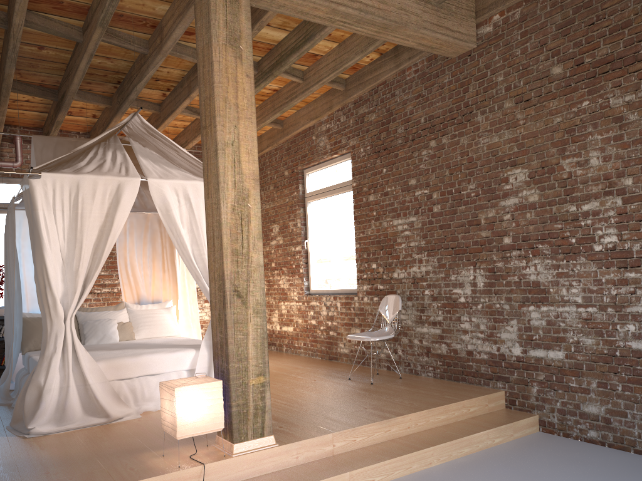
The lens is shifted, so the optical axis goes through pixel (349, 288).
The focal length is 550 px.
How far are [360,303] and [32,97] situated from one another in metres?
4.60

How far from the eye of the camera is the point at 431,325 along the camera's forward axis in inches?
229

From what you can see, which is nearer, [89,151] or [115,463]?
[115,463]

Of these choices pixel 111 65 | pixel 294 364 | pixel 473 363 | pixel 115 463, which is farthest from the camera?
pixel 294 364

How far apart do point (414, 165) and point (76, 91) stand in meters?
3.65

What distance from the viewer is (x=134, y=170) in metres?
4.99

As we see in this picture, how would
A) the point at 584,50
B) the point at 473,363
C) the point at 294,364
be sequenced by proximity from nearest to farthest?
1. the point at 584,50
2. the point at 473,363
3. the point at 294,364

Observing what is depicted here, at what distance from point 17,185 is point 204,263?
401cm

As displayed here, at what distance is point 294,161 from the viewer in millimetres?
7946

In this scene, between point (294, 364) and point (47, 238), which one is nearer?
point (47, 238)

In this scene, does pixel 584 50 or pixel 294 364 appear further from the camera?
pixel 294 364

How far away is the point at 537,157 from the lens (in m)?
4.65

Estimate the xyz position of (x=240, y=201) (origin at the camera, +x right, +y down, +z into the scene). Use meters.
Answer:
(-0.71, -0.57, 3.64)

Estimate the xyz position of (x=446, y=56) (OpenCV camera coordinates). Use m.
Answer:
(0.90, -2.16, 5.13)

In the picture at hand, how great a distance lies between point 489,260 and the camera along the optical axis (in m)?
5.14

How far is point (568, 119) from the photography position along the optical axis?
4.41 m

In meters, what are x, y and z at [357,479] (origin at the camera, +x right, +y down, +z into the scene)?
(0.07, 1.27, 3.67)

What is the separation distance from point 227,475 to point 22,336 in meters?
3.86

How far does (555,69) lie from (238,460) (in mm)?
3841

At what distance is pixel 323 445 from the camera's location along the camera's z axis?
3.93 metres

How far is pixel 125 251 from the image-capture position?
696cm

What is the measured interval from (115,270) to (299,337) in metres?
2.87

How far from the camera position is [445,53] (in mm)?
5073
